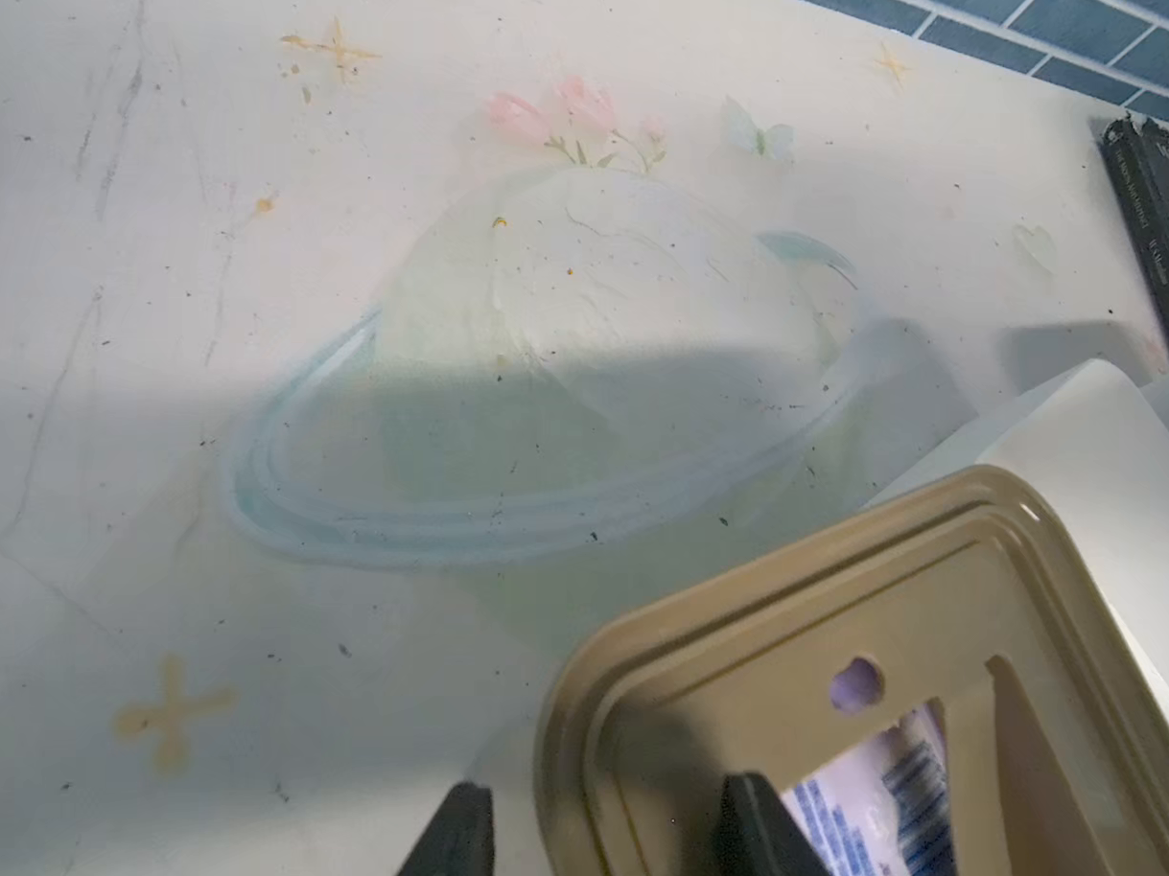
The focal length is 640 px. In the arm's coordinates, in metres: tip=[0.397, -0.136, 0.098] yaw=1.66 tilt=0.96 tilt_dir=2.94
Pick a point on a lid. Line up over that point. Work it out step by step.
Lid: pixel (945, 587)
Spot straight below the gripper: (607, 788)
Offset right in the picture ≈ 0.058 m
Offset up in the picture ≈ 0.029 m
Picture right, in the arm's axes = (cos(yaw), sin(yaw)) = (cos(1.66), sin(1.66)) = (-0.089, 0.996)
Picture up, in the arm's axes = (-sin(yaw), cos(yaw)) = (-0.996, -0.089)
Move = offset right × picture right + offset up × picture up = 0.058 × (-0.089, 0.996) + 0.029 × (-0.996, -0.089) = (-0.034, 0.055) m
Goal = tip + move = (0.397, -0.136) + (-0.034, 0.055) = (0.363, -0.081) m
Distance to move = √((-0.034)² + 0.055²) = 0.065 m
Lined up before the move (within 0.02 m)? 0.065 ≥ 0.02, so no
